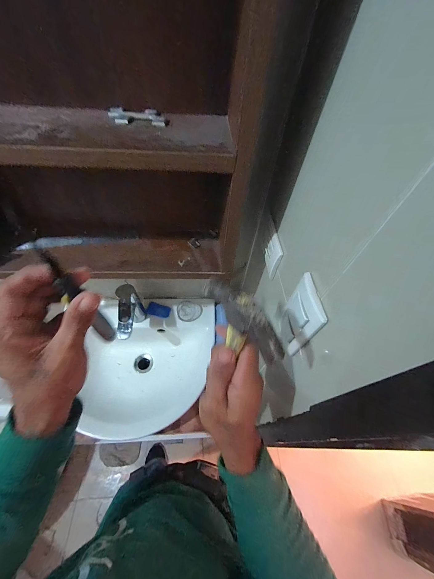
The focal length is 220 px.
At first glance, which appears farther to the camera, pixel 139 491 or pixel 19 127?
pixel 139 491

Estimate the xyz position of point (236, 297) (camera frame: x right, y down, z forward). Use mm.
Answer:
(20, 8, 218)

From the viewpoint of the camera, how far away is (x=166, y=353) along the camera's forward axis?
2.466 feet

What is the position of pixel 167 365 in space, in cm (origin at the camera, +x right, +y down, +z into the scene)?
(-16.7, 25.6, 74.0)

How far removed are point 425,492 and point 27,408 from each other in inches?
61.22

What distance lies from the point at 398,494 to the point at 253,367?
141.3 centimetres

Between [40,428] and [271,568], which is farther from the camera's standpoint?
[271,568]

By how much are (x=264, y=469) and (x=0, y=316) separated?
1.043ft

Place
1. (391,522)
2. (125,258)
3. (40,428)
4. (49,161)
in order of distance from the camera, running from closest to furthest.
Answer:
(40,428) < (49,161) < (125,258) < (391,522)

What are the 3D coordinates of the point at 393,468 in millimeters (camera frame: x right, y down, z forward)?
(866, 878, 1070)

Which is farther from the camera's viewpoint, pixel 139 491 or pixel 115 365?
pixel 115 365

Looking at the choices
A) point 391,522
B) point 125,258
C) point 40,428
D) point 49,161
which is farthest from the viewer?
point 391,522

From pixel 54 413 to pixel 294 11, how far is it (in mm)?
520

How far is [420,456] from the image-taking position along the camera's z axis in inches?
40.52

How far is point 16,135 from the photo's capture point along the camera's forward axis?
0.805 feet

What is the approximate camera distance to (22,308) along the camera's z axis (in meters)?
0.203

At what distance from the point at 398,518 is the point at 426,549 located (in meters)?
0.113

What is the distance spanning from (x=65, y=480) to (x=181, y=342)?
3.047ft

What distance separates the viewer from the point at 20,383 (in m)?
0.194

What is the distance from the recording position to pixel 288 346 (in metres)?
0.315

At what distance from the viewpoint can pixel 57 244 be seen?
43.7cm

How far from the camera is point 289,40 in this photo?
0.282m

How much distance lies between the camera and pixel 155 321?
27.42 inches
